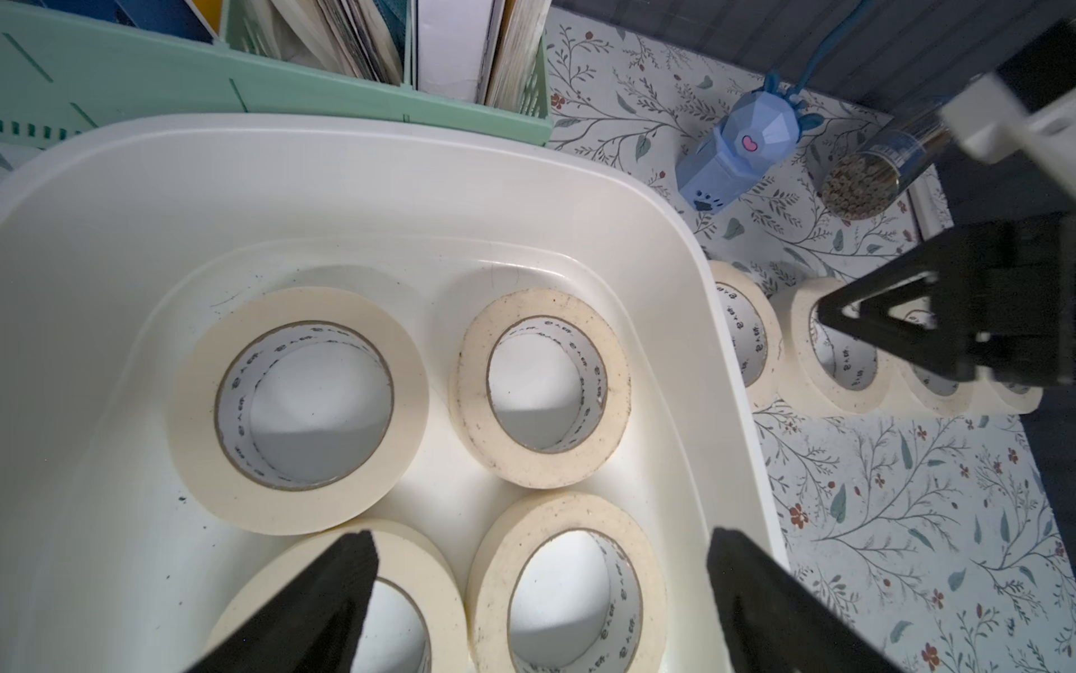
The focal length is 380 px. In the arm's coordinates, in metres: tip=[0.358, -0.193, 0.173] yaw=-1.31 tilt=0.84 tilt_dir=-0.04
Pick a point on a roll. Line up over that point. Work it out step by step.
Roll: at (267, 498)
Where the gripper would land: (458, 502)
Offset right in the picture: about -0.095 m
Offset up in the picture: about 0.006 m
Picture right, in the arm's axes = (cos(yaw), sin(yaw)) = (cos(-1.31), sin(-1.31)) = (0.258, -0.966)
Picture up, in the arm's axes = (-sin(yaw), cos(yaw)) = (0.966, 0.258)
Move = offset right * picture right + offset up * picture up = -0.095 * (0.258, -0.966) + 0.006 * (0.966, 0.258) = (-0.019, 0.093) m
Target = tip + move = (0.358, -0.193) + (-0.019, 0.093) = (0.339, -0.100) m
Length of the move = sqrt((-0.019)^2 + 0.093^2) = 0.095 m
Lined up already (within 0.02 m)? 0.095 >= 0.02, so no
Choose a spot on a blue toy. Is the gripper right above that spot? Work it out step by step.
Blue toy: at (756, 134)
Where the gripper would land: (458, 502)
Offset right in the picture: about 0.203 m
Offset up in the picture: about 0.251 m
Picture right, in the arm's axes = (cos(yaw), sin(yaw)) = (cos(-1.31), sin(-1.31)) = (0.258, -0.966)
Picture up, in the arm's axes = (-sin(yaw), cos(yaw)) = (0.966, 0.258)
Move = offset right * picture right + offset up * picture up = 0.203 * (0.258, -0.966) + 0.251 * (0.966, 0.258) = (0.295, -0.131) m
Target = tip + move = (0.358, -0.193) + (0.295, -0.131) = (0.653, -0.324) m
Length of the move = sqrt(0.295^2 + (-0.131)^2) = 0.323 m
Lined up (within 0.02 m)? 0.323 >= 0.02, so no
